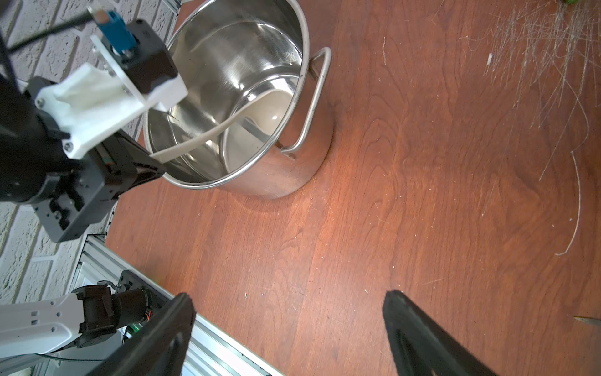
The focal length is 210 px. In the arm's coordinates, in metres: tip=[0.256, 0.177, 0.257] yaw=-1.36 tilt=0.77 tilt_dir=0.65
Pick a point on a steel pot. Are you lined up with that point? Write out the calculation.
Steel pot: pixel (238, 47)
Where the gripper would land if lowered straight down: (354, 257)
Gap right in the picture ≈ -0.169 m
Gap up in the picture ≈ 0.332 m
Picture right, in the arm's axes = (cos(yaw), sin(yaw)) = (cos(-1.36), sin(-1.36)) = (0.209, -0.978)
Picture up, in the arm's axes = (-sin(yaw), cos(yaw)) = (0.978, 0.209)
Move = gap right × picture right + gap up × picture up = -0.169 × (0.209, -0.978) + 0.332 × (0.978, 0.209) = (0.289, 0.235) m
Goal = tip + move = (0.256, 0.177) + (0.289, 0.235) = (0.545, 0.412) m
Length of the move = √(0.289² + 0.235²) = 0.372 m
Lined up (within 0.02 m)? 0.372 ≥ 0.02, so no
